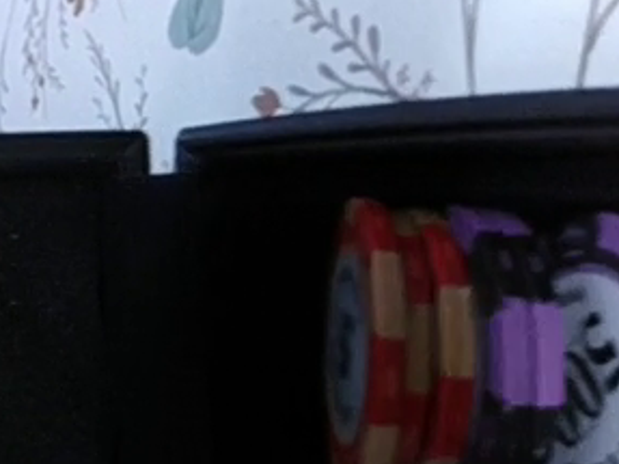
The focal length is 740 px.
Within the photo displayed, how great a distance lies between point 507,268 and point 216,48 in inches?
3.80

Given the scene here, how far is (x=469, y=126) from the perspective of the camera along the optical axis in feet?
0.258

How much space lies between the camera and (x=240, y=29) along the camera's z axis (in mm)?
147

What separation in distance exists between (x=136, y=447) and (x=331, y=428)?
3.6 centimetres

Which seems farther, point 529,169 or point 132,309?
point 132,309

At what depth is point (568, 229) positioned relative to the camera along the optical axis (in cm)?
7.8

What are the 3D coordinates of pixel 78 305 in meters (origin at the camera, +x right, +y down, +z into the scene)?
(-0.037, 0.011, 0.114)

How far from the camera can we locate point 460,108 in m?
0.079

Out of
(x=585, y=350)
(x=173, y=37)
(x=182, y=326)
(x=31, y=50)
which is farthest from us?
(x=31, y=50)

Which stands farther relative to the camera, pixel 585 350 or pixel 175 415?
pixel 175 415

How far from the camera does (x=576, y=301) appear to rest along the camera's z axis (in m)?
0.075

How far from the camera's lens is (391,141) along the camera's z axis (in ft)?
0.282

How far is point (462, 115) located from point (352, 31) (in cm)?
5.5

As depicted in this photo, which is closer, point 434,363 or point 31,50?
point 434,363

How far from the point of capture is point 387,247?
0.277 feet

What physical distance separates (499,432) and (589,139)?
0.032 meters

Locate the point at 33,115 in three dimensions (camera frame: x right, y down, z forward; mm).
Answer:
(-83, -36, 210)

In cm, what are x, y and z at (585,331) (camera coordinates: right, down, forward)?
(2.9, 1.0, 7.4)

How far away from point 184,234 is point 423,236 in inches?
1.57

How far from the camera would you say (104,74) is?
181 mm

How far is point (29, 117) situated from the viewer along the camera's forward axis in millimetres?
212

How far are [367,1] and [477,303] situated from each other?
0.068m

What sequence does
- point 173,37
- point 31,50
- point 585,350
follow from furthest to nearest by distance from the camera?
1. point 31,50
2. point 173,37
3. point 585,350
